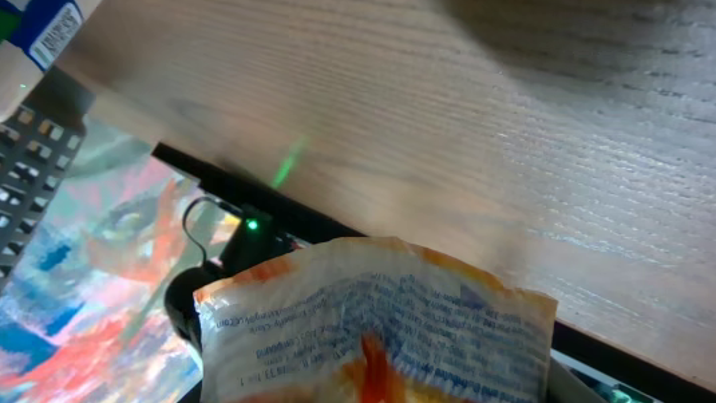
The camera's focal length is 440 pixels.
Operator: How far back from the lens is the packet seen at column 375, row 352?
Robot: About 7.0 cm.
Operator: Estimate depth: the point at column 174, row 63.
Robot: About 20.6 cm.
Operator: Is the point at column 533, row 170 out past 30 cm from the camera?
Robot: Nope.
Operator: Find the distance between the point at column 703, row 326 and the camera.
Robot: About 16.9 cm.
